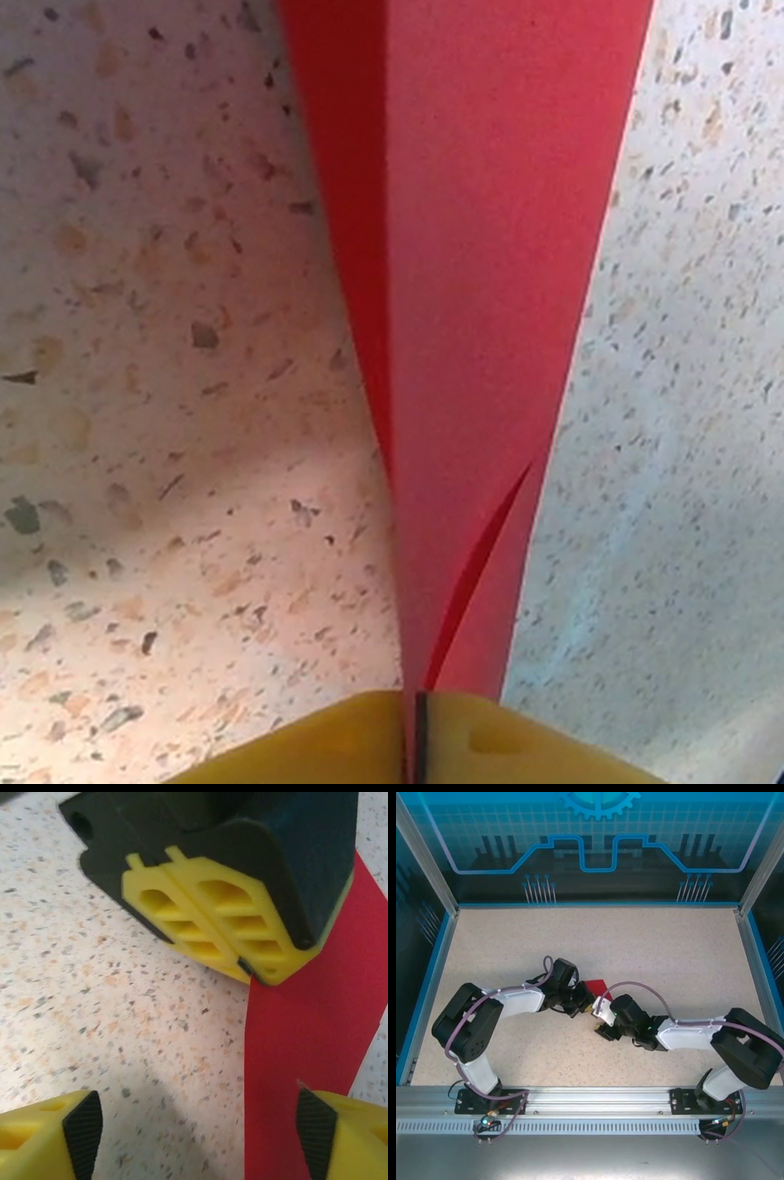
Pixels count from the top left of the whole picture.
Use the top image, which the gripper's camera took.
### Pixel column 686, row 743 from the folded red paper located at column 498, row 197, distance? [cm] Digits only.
30

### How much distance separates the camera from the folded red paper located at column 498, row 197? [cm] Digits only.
12

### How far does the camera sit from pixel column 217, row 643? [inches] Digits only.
5

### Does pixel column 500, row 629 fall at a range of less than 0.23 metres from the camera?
yep

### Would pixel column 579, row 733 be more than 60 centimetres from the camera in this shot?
nope

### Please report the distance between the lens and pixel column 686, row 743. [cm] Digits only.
35

